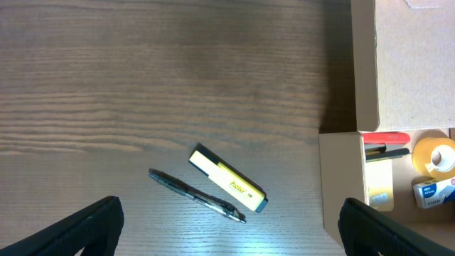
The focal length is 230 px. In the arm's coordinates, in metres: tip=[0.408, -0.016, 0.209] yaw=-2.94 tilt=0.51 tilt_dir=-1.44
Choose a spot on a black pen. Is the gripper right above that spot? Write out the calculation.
Black pen: at (174, 184)
Spot straight below the gripper: (221, 161)
Gap right in the image ≈ -0.061 m
Gap up in the image ≈ -0.030 m
Image right, in the arm's axes = (cos(yaw), sin(yaw)) = (cos(-2.94), sin(-2.94)) = (-0.980, -0.200)
Image up, in the arm's axes = (-sin(yaw), cos(yaw)) = (0.200, -0.980)
Move = gap right * image right + gap up * image up = -0.061 * (-0.980, -0.200) + (-0.030) * (0.200, -0.980) = (0.054, 0.042) m
Goal = tip + move = (0.408, -0.016) + (0.054, 0.042) = (0.462, 0.026) m
Length of the move = sqrt(0.054^2 + 0.042^2) = 0.068 m
Lined up (within 0.02 m)? 0.068 >= 0.02, so no
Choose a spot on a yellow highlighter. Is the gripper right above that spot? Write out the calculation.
Yellow highlighter: at (206, 161)
Spot straight below the gripper: (221, 161)
Gap right in the image ≈ -0.019 m
Gap up in the image ≈ 0.001 m
Image right, in the arm's axes = (cos(yaw), sin(yaw)) = (cos(-2.94), sin(-2.94)) = (-0.980, -0.200)
Image up, in the arm's axes = (-sin(yaw), cos(yaw)) = (0.200, -0.980)
Move = gap right * image right + gap up * image up = -0.019 * (-0.980, -0.200) + 0.001 * (0.200, -0.980) = (0.019, 0.003) m
Goal = tip + move = (0.408, -0.016) + (0.019, 0.003) = (0.427, -0.013) m
Length of the move = sqrt(0.019^2 + 0.003^2) = 0.019 m
Lined up (within 0.02 m)? 0.019 < 0.02, so yes
